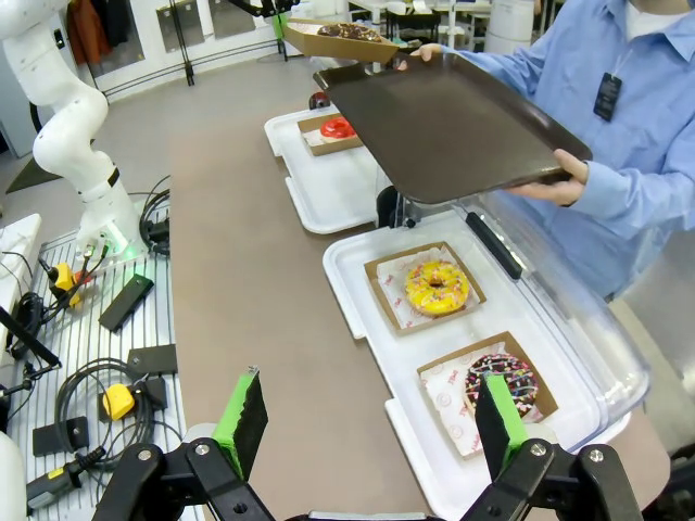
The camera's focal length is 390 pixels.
1. What's the yellow donut's width?
9.0 centimeters
2. Please report the distance between the lens and the tray near column 450, row 132.
51.1 centimeters
